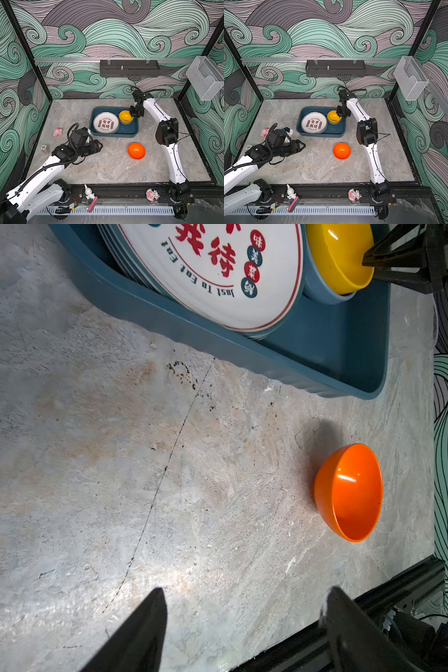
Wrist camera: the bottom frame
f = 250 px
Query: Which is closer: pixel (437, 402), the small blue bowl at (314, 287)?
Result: small blue bowl at (314, 287)
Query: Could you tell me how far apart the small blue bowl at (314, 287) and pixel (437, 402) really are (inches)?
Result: 22
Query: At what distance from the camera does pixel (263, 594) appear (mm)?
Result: 284
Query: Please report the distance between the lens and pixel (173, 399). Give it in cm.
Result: 24
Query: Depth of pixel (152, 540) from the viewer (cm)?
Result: 22
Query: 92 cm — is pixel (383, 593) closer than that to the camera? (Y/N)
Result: Y
